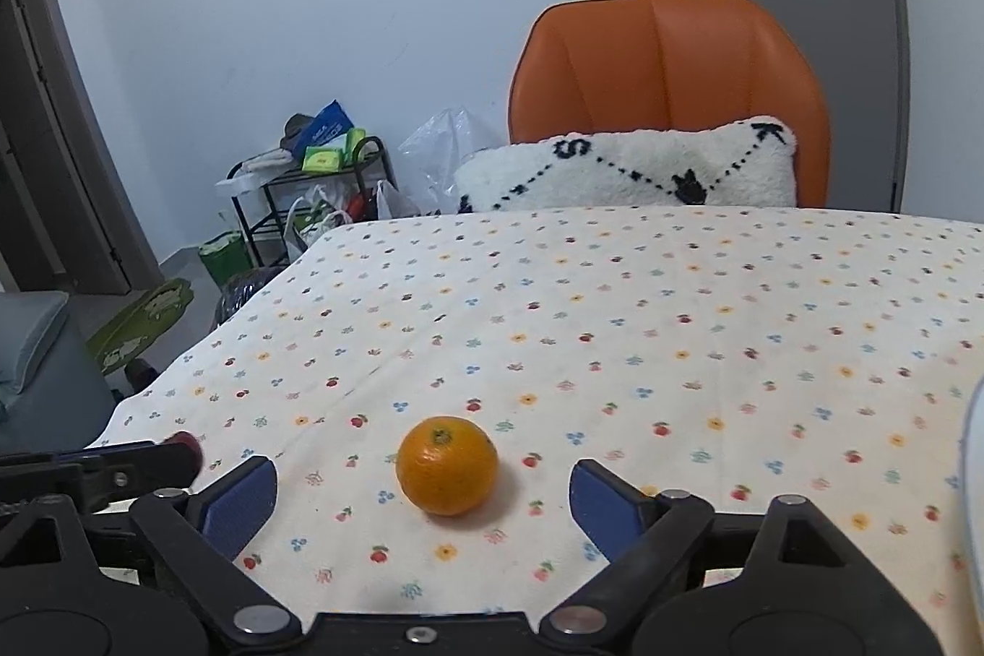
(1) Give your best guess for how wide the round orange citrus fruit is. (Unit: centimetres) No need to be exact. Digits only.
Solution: 4
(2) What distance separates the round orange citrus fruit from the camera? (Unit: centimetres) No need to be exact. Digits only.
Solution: 19
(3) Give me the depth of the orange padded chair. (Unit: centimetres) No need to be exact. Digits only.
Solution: 68
